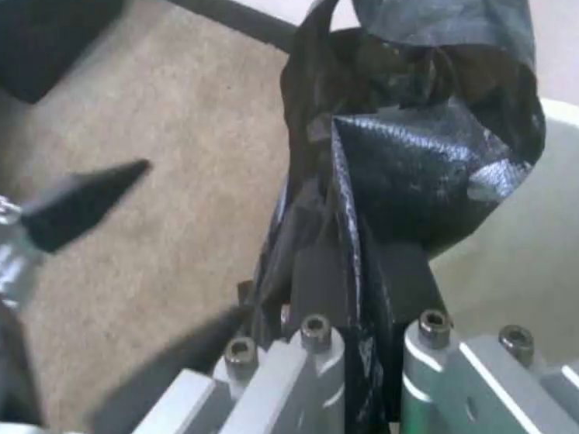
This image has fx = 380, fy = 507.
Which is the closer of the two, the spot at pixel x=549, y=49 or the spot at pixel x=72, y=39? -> The spot at pixel x=549, y=49.
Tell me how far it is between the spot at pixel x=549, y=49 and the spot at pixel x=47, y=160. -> ~87.9 cm.
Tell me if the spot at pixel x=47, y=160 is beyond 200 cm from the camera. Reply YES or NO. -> NO.
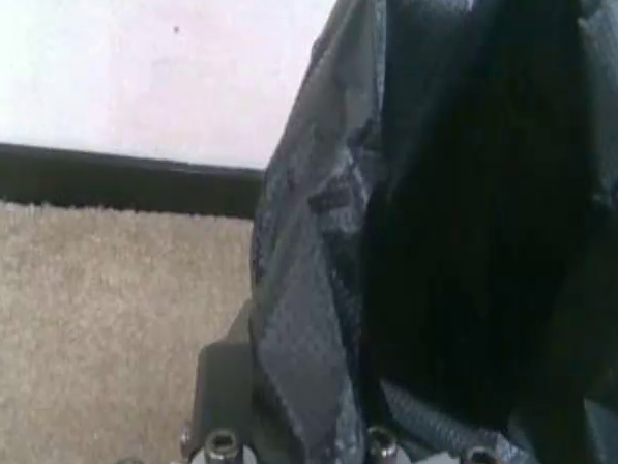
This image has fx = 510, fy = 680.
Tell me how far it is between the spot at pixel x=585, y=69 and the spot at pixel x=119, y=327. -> ~43.0 cm.
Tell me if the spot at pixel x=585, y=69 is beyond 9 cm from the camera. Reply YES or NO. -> YES.
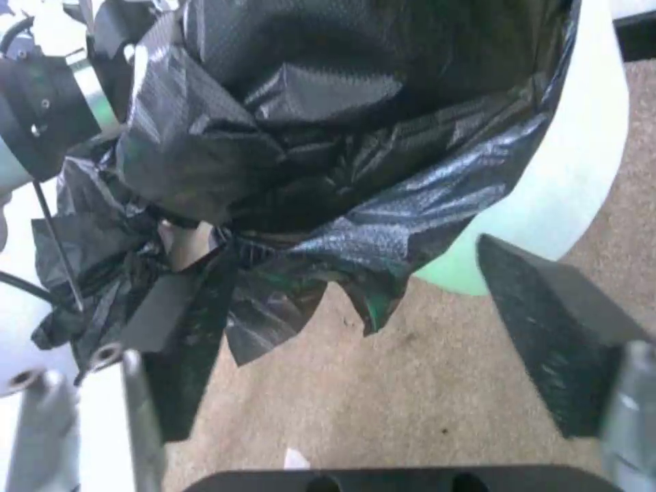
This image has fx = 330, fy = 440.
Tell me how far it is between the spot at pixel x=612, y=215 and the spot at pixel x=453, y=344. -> ~23.2 cm.
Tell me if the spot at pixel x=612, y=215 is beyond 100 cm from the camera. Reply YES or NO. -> NO.
